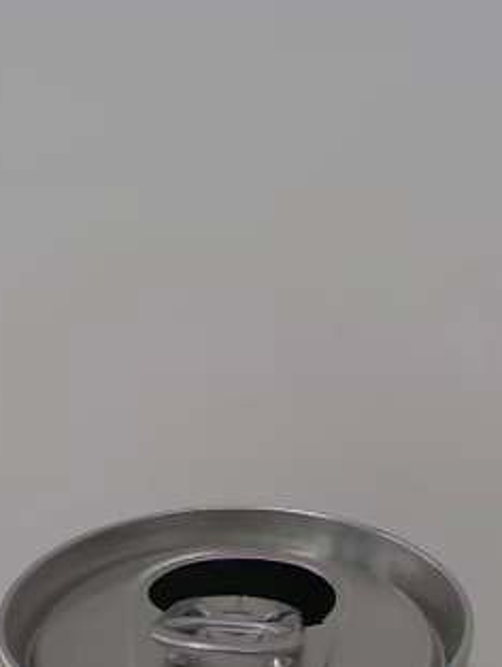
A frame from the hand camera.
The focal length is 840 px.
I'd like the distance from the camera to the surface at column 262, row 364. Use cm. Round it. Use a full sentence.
Seen from the camera, the surface at column 262, row 364 lies at a depth of 30 cm.
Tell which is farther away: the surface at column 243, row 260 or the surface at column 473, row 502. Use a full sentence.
Of the surface at column 243, row 260 and the surface at column 473, row 502, the camera is farther from the surface at column 243, row 260.
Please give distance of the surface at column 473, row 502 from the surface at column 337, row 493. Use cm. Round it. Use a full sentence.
A string stretched from the surface at column 473, row 502 to the surface at column 337, row 493 would measure 5 cm.
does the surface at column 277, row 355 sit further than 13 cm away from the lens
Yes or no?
Yes.
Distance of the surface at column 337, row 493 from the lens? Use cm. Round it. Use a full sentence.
The depth of the surface at column 337, row 493 is 28 cm.
